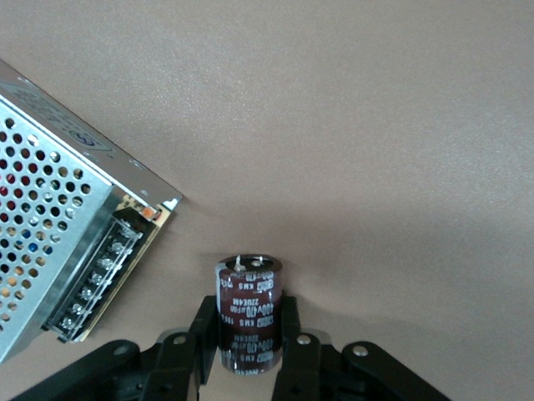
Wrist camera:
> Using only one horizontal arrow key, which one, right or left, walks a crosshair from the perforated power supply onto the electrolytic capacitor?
Right.
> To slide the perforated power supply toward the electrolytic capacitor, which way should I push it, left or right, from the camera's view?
Right.
